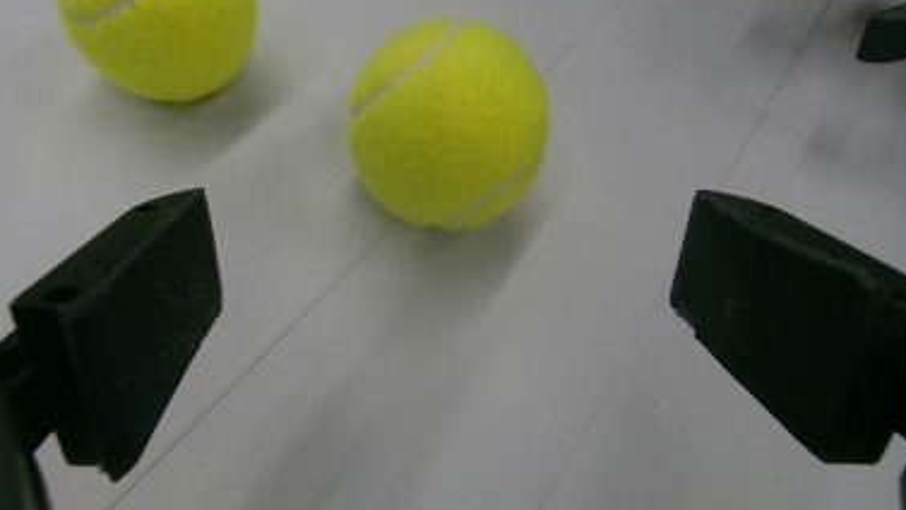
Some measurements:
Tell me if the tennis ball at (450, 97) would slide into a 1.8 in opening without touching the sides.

no

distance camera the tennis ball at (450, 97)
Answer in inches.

5.6 in

